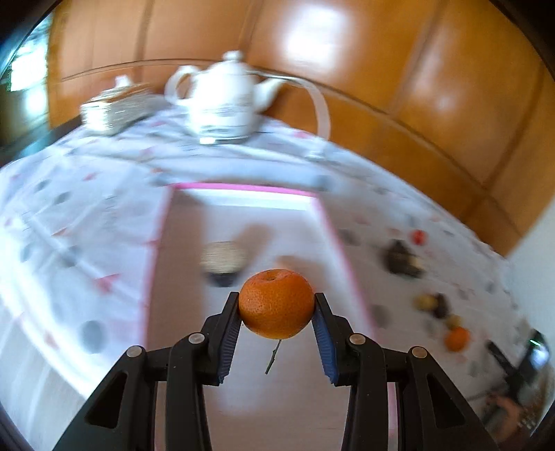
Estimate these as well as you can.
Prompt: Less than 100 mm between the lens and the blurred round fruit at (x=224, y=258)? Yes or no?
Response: no

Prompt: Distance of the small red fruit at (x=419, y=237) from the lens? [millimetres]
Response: It's about 344 mm away.

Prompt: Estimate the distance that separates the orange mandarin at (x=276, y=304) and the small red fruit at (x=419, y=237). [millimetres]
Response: Around 374 mm, point to point.

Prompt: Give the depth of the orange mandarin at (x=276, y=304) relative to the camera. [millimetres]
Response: The camera is 95 mm from the orange mandarin at (x=276, y=304).

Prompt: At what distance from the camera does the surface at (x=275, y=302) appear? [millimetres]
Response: Maybe 95 mm.

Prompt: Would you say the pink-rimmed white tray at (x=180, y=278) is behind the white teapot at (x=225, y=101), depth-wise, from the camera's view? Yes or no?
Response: no

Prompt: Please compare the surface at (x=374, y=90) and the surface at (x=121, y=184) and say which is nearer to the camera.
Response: Closer: the surface at (x=121, y=184)

